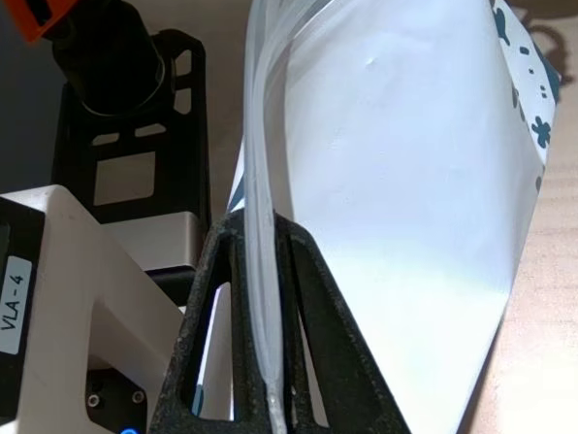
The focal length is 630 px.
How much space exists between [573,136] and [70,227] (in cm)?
27.7

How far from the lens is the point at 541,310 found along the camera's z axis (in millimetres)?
328

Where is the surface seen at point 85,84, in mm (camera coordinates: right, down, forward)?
(-187, -121, 562)

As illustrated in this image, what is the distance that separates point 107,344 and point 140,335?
2.0 cm

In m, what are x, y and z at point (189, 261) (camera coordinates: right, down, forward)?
(-0.080, 0.035, 0.493)

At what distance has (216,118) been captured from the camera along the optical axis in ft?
2.004

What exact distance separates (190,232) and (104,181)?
122 millimetres

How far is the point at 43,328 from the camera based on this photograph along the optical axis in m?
0.243

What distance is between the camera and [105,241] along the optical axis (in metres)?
0.320

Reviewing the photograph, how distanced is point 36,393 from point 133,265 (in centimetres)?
13.6

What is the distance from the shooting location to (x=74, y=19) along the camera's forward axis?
493 millimetres

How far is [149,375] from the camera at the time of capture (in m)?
0.410

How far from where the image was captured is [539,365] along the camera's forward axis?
1.034ft

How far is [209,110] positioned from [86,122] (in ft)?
0.396

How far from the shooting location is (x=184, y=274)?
0.493m

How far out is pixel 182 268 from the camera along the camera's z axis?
0.494 m

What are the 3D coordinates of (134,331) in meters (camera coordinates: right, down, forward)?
(-0.089, 0.065, 0.347)
